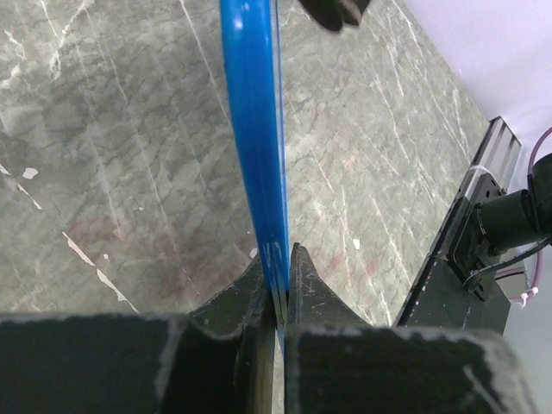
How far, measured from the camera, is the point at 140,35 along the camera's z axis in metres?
0.287

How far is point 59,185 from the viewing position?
0.221 meters

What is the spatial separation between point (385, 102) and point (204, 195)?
28.0 cm

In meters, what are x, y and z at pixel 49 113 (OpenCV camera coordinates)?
(-0.135, -0.056, 0.232)

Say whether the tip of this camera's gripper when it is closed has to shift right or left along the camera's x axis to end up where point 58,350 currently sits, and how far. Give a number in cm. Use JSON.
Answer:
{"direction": "left", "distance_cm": 2.4}

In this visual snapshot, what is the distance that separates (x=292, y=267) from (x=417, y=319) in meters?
0.274

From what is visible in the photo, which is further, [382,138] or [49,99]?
[382,138]

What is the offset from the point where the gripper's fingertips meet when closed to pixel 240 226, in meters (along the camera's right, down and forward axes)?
(-0.030, -0.004, 0.125)

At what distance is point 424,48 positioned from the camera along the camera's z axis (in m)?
0.563

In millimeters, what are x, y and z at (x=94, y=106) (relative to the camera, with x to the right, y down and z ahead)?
(-117, -65, 249)

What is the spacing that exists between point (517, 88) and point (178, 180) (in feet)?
1.961

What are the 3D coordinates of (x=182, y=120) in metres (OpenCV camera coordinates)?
(-0.068, -0.064, 0.280)

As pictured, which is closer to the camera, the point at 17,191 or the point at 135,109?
the point at 17,191

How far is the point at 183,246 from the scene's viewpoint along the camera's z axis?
247 mm

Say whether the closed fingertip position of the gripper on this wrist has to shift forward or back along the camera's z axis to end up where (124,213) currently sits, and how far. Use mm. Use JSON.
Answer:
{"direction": "forward", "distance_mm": 85}

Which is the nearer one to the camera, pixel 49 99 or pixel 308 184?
pixel 49 99

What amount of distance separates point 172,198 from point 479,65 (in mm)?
580

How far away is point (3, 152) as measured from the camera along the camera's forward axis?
212 mm

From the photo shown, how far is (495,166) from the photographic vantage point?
1.798 ft

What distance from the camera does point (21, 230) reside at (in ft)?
0.668

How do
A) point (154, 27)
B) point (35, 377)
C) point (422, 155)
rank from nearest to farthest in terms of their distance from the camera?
point (35, 377) → point (154, 27) → point (422, 155)

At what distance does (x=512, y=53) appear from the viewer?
0.564m

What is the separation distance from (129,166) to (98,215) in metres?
0.038

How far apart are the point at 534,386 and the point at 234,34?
0.513 metres

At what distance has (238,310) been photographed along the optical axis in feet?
0.270

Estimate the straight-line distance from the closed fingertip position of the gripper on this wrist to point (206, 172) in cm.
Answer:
14.4

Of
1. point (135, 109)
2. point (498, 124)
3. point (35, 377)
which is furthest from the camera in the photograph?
point (498, 124)
